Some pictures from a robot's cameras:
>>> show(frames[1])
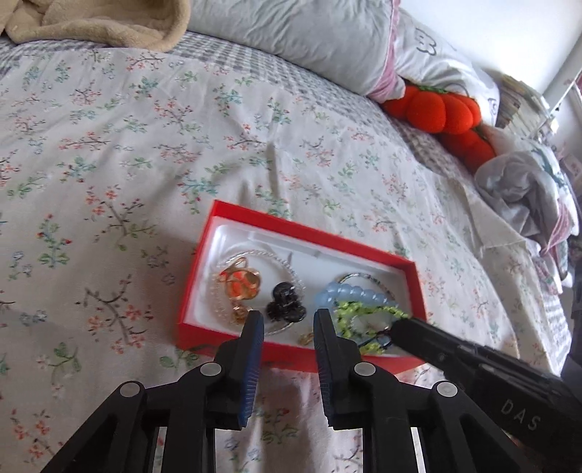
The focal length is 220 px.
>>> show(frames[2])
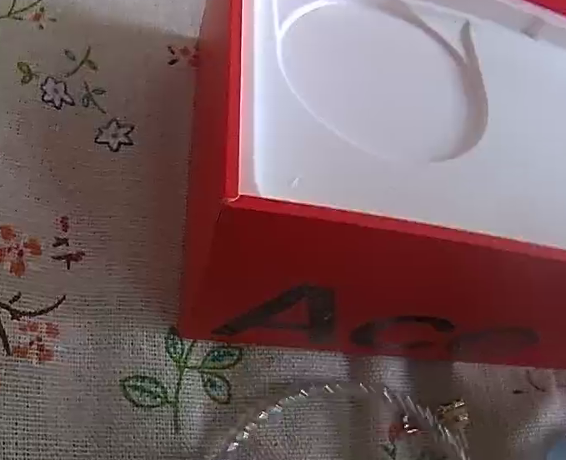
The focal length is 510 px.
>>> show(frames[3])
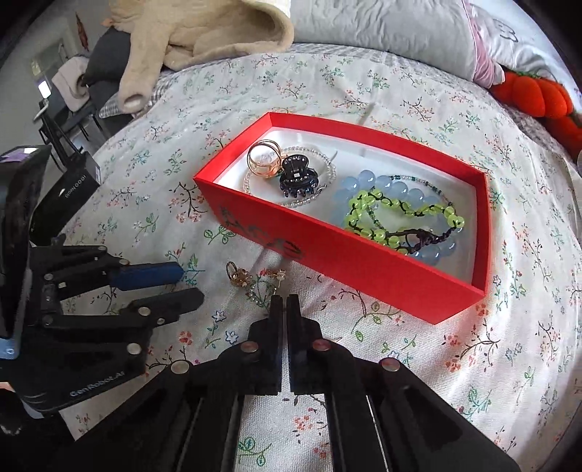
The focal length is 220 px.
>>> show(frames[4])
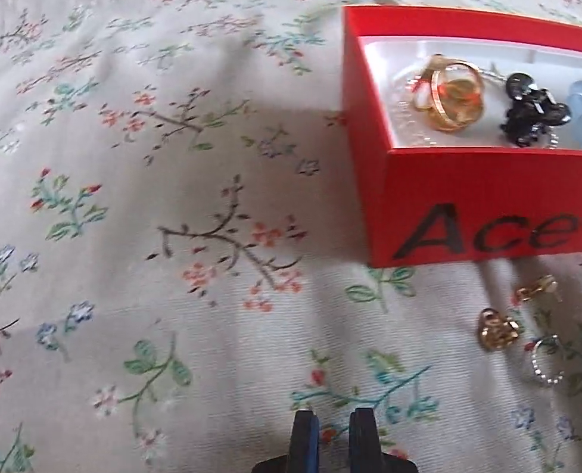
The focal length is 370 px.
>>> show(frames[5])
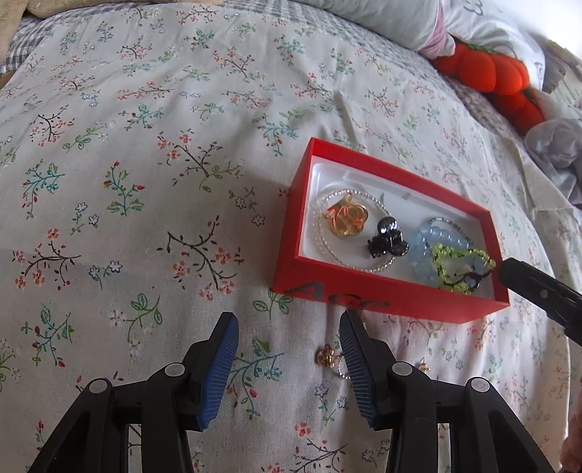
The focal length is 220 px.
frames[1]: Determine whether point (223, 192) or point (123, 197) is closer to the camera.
point (123, 197)

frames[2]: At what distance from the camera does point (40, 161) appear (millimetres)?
136 mm

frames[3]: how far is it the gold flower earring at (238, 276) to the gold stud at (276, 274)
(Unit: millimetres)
28 mm

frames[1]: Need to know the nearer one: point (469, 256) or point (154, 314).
point (154, 314)

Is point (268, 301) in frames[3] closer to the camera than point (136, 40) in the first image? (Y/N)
Y

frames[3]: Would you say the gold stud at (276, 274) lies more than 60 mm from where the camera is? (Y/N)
Y

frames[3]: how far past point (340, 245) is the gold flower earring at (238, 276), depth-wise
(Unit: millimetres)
56 mm

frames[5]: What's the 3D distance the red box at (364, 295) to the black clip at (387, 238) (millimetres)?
38 mm

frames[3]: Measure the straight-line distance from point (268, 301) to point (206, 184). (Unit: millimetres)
87 mm

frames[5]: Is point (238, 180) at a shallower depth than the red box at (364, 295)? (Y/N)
N

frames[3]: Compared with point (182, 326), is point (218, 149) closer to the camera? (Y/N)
N

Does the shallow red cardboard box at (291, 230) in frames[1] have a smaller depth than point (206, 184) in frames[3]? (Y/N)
N

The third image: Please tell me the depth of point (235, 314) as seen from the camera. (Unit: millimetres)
146 mm

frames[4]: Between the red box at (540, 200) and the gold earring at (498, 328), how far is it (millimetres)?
48 mm

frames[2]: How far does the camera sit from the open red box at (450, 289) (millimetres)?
107 mm

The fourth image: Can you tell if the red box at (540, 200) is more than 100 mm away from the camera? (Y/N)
Y

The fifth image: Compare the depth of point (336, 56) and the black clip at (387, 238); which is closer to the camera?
the black clip at (387, 238)

